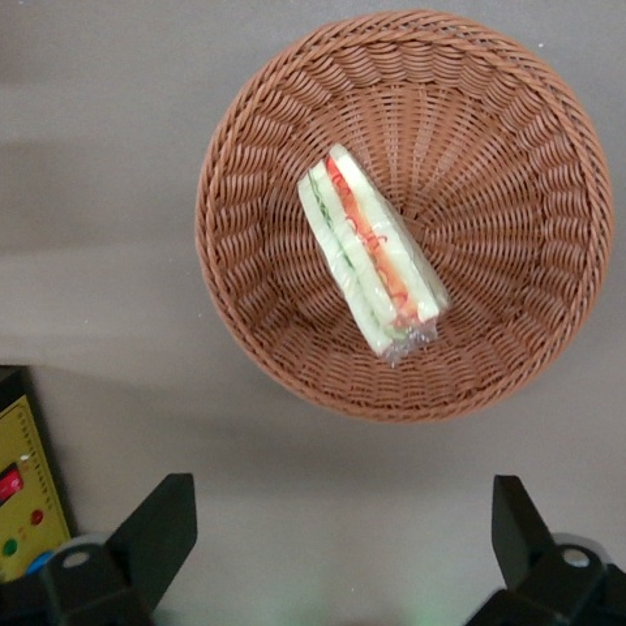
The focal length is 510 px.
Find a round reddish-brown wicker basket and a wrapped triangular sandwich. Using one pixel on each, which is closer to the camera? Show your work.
Round reddish-brown wicker basket: at (537, 196), depth ~ 38.1 cm
Wrapped triangular sandwich: at (371, 254), depth ~ 31.8 cm
Comparison: 31.8 < 38.1
Closer to the camera: wrapped triangular sandwich
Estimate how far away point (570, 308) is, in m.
0.368
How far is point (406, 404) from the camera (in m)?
0.415
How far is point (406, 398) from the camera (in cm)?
41.9
